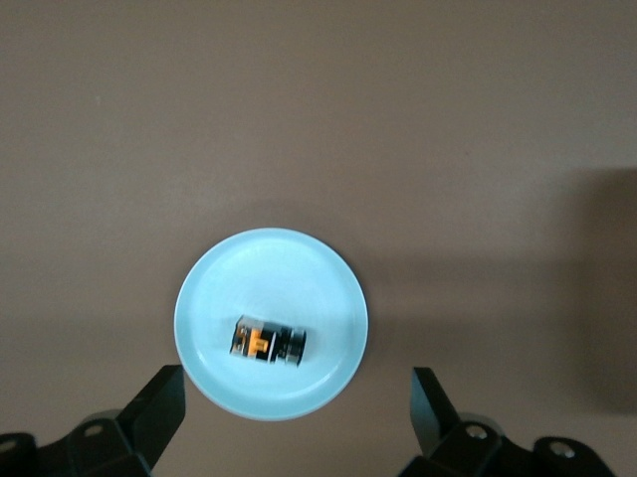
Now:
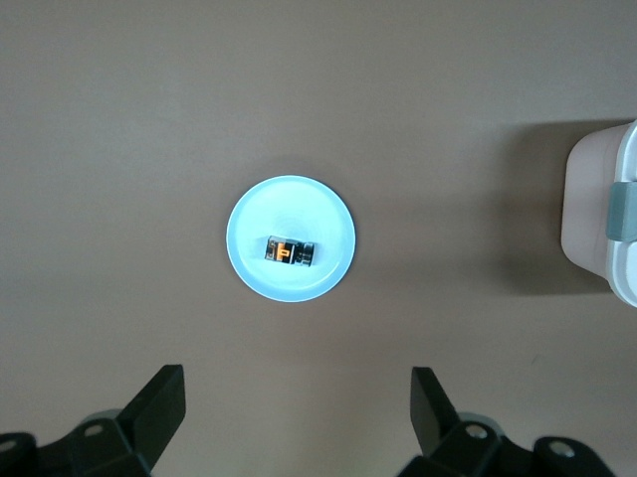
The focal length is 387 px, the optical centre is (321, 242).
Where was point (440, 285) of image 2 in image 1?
[490, 395]
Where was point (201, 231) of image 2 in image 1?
[140, 304]
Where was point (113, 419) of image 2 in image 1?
on the gripper
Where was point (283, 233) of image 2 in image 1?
[260, 311]
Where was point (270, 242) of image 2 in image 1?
[239, 328]
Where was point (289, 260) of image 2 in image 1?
[267, 356]
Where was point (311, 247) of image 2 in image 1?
[301, 337]
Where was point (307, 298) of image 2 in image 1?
[294, 413]
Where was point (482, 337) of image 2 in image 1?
hidden
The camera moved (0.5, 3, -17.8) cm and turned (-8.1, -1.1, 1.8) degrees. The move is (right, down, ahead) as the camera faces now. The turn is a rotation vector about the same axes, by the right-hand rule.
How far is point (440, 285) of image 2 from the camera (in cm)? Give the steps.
Same point in image 1: (490, 395)
Lens distortion: small
Corrected for the turn = (490, 395) rotated by (8.1, 1.1, -1.8) degrees = (495, 331)
Disparity in x = 495 − 440 = 55 px
Pixels from centre = 495 − 321 = 174 px
Depth = (focal length × move right − pixels from centre × move ahead) / disparity = (387 × 0.5 − 174 × (-17.8)) / 55 = (193.5 − (-3097.2)) / 55 = 3290.7 / 55 = 59.8 cm
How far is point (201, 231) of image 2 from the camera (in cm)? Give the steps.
Same point in image 1: (140, 304)
Lens distortion: small
Corrected for the turn = (140, 304) rotated by (8.1, 1.1, -1.8) degrees = (152, 254)
Disparity in x = 152 − 201 = -49 px
Pixels from centre = 152 − 321 = -169 px
Depth = (focal length × move right − pixels from centre × move ahead) / disparity = (387 × 0.5 − (-169) × (-17.8)) / (-49) = (193.5 − 3008.2) / (-49) = -2814.7 / (-49) = 57.4 cm
